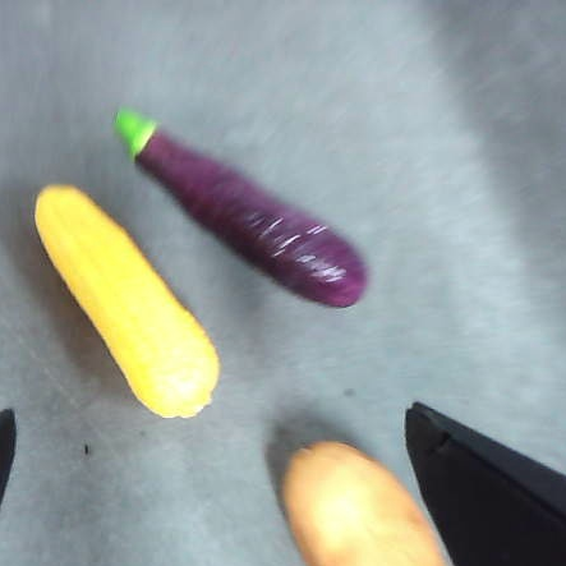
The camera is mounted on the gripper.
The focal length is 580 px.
Determine which of the yellow-orange vegetable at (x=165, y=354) and the purple eggplant is farther from the gripper's fingertips and name it. Return JSON.
Answer: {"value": "purple eggplant"}
What is the camera-frame offset (left/right, up/down, forward/back) of the yellow-orange vegetable at (x=165, y=354) relative to the potato at (x=366, y=542)? Use mm. Positive means right and down and forward. Return JSON.
Answer: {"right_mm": -88, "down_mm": -78, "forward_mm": 24}
